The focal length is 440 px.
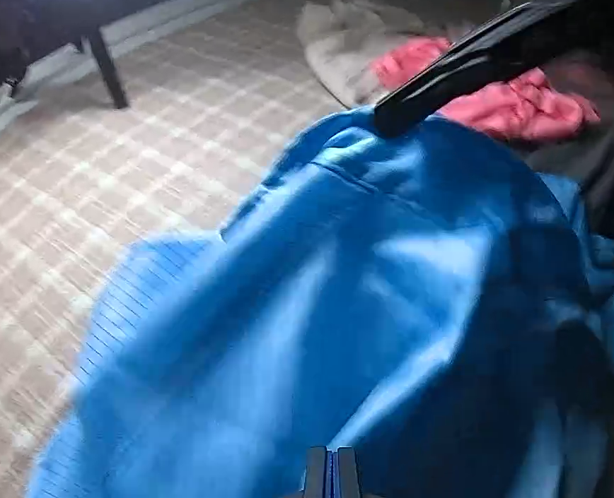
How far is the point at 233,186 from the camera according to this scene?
0.35 metres

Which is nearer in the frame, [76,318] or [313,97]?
[76,318]

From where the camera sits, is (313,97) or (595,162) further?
(313,97)

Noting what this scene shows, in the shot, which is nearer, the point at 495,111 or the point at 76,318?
the point at 76,318

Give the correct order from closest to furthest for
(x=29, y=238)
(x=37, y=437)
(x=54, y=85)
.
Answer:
(x=37, y=437)
(x=29, y=238)
(x=54, y=85)

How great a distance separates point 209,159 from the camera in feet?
1.22

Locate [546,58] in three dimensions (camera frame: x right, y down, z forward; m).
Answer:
(0.078, -0.070, 0.123)

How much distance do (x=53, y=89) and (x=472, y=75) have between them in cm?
48.2

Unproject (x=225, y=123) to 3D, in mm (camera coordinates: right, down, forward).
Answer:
(-78, -123, 405)

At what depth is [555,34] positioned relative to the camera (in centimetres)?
11.8

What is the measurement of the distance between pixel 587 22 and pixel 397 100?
0.08 meters

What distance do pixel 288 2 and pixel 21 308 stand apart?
0.61 meters

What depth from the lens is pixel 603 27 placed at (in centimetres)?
11.5

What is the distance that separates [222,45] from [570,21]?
478mm

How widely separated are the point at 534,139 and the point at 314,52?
0.854 ft

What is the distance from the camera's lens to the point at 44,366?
242 millimetres

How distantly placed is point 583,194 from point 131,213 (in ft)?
1.28

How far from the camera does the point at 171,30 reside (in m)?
0.53

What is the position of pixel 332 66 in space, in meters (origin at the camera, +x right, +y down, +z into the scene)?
(0.026, -0.209, 0.462)

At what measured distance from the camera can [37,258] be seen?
11.43 inches

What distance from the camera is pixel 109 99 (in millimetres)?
419

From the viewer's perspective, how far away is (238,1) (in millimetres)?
623

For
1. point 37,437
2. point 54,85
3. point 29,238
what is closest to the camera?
point 37,437
